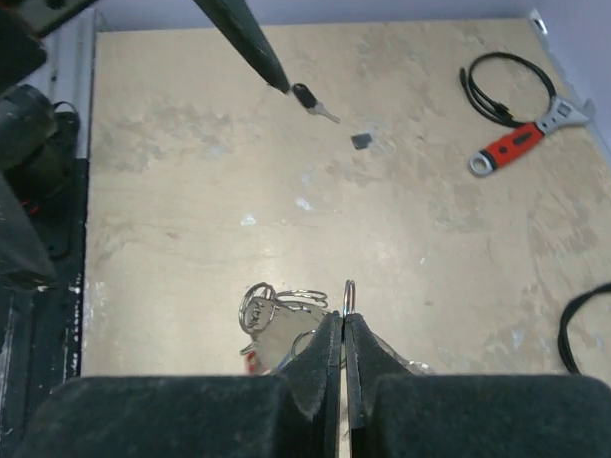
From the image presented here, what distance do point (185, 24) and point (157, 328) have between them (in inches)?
18.67

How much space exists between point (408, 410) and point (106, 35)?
75.0 centimetres

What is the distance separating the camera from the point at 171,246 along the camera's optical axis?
513 millimetres

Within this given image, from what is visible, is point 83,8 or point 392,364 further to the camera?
point 83,8

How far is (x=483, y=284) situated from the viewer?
504 mm

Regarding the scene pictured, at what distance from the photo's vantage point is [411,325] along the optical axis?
47.9 cm

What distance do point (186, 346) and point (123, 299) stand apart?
8.7 cm

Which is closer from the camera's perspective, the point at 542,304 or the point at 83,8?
the point at 83,8

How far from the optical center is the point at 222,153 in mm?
573

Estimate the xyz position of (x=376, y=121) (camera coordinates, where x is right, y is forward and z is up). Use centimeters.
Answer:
(10.1, 60.9, 15.2)

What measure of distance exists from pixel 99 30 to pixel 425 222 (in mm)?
547

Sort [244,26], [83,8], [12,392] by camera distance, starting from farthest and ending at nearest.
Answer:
[12,392] > [83,8] > [244,26]

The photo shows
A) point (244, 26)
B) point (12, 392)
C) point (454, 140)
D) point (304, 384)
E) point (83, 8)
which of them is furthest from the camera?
point (454, 140)

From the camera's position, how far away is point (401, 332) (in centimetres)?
47.5

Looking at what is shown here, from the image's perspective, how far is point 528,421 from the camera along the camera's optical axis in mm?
30

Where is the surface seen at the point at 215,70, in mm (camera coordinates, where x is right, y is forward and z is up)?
(-127, 637, 226)

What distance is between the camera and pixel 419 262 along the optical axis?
51.4 centimetres

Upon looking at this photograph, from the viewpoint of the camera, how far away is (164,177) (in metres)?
0.554

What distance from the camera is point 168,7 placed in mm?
664

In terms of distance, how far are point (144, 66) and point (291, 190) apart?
11.29 inches

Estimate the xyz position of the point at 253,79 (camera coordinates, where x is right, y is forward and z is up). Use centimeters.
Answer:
(-7.3, 63.3, 21.4)

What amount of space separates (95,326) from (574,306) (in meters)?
0.537
